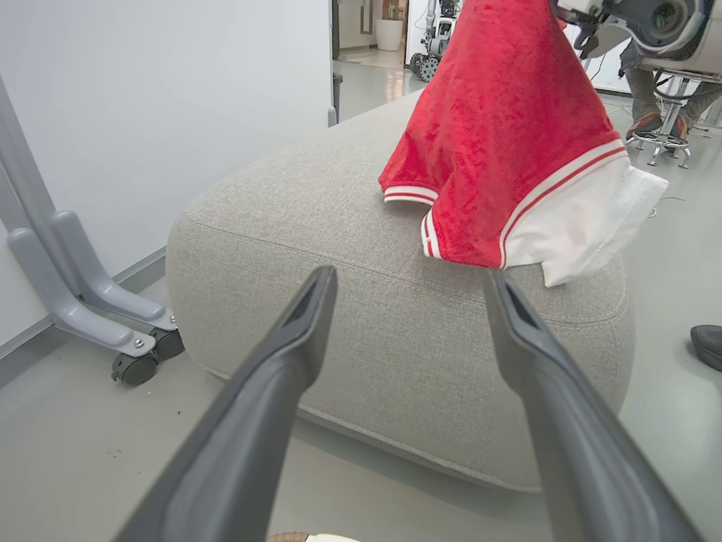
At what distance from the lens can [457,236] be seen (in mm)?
294

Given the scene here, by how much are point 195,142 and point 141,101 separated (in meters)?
0.149

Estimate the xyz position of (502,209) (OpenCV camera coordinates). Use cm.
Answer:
(11.9, -5.1, 29.6)

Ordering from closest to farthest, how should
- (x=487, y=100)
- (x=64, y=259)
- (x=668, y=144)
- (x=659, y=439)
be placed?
(x=487, y=100) → (x=659, y=439) → (x=64, y=259) → (x=668, y=144)

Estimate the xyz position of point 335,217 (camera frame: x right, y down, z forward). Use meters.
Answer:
(-0.026, -0.058, 0.400)

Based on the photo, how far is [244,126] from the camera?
3.193ft

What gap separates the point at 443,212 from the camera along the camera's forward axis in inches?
11.67

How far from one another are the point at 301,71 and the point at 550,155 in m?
1.046

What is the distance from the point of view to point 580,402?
0.205ft

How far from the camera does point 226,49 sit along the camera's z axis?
0.852 meters

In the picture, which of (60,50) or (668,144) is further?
(668,144)

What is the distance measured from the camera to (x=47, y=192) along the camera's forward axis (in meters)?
0.612

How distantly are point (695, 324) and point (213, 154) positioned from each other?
119.7 centimetres

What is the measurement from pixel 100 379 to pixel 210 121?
22.72 inches

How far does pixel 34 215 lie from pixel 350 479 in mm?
627

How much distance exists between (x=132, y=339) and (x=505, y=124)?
648 mm

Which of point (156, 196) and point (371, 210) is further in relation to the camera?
point (156, 196)

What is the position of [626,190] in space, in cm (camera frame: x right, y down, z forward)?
(21.8, -6.6, 27.6)

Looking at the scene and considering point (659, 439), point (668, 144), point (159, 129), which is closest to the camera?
point (659, 439)

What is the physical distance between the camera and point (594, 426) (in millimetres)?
58

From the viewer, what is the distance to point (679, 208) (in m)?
1.238

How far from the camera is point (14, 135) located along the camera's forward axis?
1.809ft

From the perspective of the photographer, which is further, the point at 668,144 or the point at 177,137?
the point at 668,144
